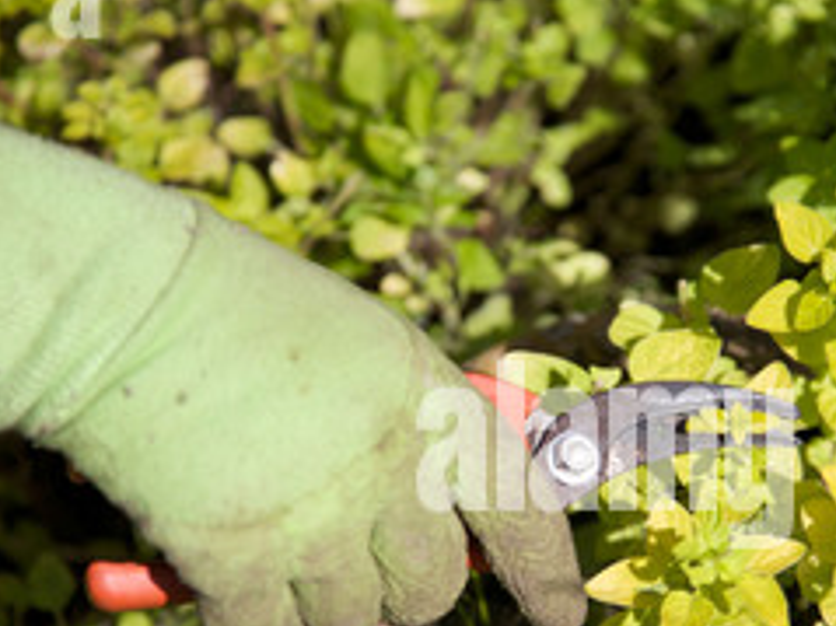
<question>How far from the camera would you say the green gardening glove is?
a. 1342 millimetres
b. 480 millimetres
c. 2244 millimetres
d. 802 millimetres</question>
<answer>b.</answer>
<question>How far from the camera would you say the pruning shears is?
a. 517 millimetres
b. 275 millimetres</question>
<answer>a.</answer>
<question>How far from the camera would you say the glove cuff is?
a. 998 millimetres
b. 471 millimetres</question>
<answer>b.</answer>
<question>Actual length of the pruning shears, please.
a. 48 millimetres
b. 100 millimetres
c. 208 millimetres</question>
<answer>c.</answer>
